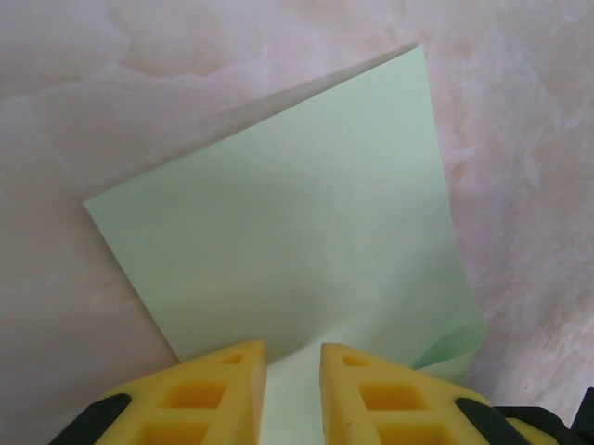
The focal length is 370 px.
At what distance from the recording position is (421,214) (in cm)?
11.6

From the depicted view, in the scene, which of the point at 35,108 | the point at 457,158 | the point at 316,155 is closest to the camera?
the point at 35,108

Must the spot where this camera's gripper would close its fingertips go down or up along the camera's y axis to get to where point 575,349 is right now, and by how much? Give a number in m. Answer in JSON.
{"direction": "down", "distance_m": 0.036}

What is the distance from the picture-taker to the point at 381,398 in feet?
0.23

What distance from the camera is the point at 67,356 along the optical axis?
7.1 cm

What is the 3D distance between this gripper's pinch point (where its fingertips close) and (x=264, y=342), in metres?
0.009

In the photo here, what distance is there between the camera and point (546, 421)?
118mm

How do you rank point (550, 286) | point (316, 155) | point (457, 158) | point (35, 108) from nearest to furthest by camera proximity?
point (35, 108) < point (316, 155) < point (457, 158) < point (550, 286)

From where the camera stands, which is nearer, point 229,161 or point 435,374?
point 229,161

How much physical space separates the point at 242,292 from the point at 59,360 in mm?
39

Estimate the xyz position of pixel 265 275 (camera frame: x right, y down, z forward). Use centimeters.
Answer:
(-0.6, 1.2, 9.1)

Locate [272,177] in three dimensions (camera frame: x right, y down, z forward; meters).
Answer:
(-0.004, -0.011, 0.086)

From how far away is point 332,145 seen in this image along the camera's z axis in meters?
0.09

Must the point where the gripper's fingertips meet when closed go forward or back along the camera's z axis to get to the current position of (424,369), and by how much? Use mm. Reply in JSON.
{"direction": "forward", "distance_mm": 39}

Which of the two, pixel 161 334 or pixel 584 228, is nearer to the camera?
pixel 161 334

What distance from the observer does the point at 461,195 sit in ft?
0.41

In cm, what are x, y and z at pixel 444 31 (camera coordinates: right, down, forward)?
(4.5, -5.7, 10.6)

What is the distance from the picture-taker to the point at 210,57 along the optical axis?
0.07m

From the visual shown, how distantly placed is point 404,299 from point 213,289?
66mm

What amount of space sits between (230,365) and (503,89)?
126 mm

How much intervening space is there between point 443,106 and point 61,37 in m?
0.10

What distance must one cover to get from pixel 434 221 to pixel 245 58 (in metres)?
0.08

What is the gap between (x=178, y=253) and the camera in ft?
0.26

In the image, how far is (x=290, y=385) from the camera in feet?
0.33

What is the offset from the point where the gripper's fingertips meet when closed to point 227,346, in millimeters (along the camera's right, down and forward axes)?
(-16, -5, -5)

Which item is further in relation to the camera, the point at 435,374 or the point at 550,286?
the point at 550,286
